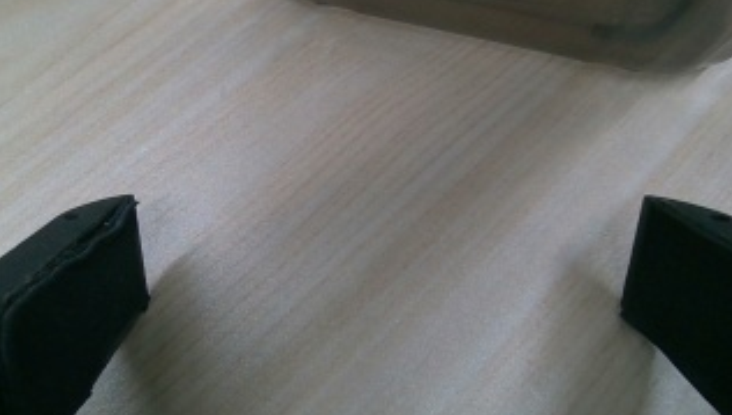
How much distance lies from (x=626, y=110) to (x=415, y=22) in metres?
0.056

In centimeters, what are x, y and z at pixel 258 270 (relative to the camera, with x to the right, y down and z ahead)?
(-2.2, 1.3, 10.3)

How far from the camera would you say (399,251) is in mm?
107

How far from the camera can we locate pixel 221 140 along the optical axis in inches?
4.52

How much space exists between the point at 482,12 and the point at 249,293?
0.306ft

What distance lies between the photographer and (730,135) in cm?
12.2

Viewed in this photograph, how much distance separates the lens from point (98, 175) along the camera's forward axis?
0.360 ft

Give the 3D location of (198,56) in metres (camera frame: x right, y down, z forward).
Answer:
(-0.043, -0.038, 0.124)

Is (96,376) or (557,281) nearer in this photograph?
(96,376)

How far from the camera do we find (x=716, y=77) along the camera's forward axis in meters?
0.129

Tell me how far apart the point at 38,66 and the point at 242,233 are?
7.1 cm

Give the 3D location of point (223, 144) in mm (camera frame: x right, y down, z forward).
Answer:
(-33, -14, 114)

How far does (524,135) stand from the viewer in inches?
4.70

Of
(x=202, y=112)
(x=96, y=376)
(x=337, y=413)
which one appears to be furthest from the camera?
(x=202, y=112)

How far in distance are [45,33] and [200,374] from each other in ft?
0.320

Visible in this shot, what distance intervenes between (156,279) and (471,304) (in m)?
0.064

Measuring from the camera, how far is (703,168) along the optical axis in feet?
0.387

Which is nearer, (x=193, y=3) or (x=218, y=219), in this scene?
(x=218, y=219)

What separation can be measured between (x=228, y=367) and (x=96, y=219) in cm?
3.8

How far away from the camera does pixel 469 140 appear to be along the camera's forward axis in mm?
118

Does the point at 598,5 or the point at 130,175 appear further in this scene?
the point at 598,5

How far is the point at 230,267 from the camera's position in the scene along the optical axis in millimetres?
103

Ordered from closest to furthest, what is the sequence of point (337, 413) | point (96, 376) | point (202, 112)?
1. point (96, 376)
2. point (337, 413)
3. point (202, 112)
